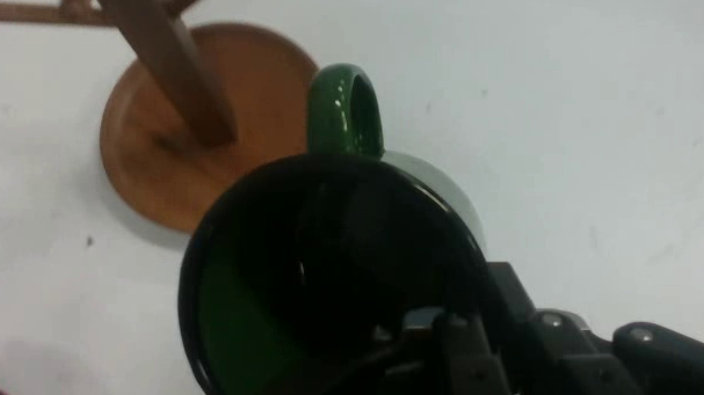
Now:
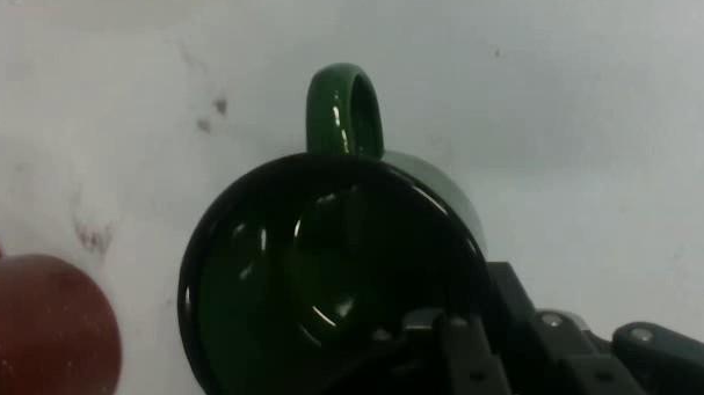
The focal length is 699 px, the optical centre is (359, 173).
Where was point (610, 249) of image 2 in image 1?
out of view
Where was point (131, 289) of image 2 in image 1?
out of view
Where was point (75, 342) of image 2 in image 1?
out of view
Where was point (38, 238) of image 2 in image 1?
out of view
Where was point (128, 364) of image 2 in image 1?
out of view
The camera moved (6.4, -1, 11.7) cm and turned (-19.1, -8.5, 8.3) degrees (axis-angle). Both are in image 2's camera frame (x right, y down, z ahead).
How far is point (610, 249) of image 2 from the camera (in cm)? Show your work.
Same point in image 1: out of view, so can't triangulate
Depth by eye: about 27.5 cm
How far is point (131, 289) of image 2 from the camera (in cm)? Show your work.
Same point in image 1: out of view, so can't triangulate
Depth by eye: about 32.8 cm
